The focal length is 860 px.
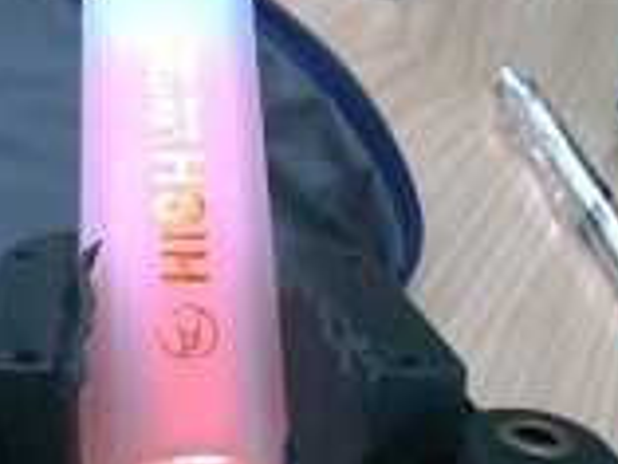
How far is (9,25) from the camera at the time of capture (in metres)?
0.264

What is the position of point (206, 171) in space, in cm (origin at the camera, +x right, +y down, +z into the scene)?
(-1.3, -0.8, 10.8)

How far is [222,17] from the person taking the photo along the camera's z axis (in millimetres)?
121

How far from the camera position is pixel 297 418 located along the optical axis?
0.323 feet

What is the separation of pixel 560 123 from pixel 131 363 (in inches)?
8.36

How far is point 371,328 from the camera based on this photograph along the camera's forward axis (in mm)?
88

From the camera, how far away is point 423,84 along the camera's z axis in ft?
0.973

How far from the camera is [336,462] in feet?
0.281

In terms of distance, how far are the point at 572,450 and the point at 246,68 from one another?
66 millimetres

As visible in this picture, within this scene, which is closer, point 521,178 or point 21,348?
point 21,348

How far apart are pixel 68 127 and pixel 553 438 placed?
0.653ft

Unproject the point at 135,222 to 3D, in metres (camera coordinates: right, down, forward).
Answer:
(-0.021, -0.001, 0.103)

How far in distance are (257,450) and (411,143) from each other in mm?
195

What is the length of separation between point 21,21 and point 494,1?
0.165 m

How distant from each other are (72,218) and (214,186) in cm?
13.5

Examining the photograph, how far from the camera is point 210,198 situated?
4.18 inches

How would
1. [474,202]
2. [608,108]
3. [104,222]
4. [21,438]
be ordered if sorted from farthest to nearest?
[608,108], [474,202], [104,222], [21,438]

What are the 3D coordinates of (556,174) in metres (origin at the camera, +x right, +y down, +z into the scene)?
(0.070, -0.016, 0.274)

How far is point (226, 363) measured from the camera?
0.098 m

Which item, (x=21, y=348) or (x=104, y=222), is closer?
(x=21, y=348)

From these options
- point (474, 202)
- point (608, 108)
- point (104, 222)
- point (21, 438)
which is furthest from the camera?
point (608, 108)

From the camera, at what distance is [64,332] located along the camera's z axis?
84mm
